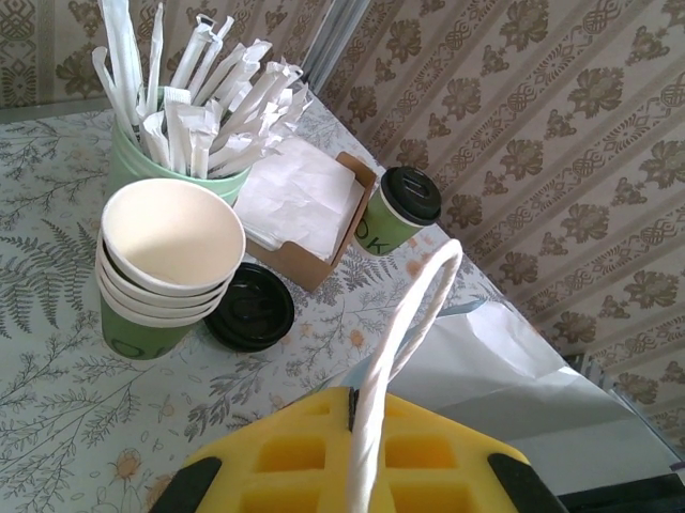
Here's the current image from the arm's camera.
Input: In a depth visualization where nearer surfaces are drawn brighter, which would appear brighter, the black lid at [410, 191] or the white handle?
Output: The white handle
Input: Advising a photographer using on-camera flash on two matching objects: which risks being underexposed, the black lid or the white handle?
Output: The black lid
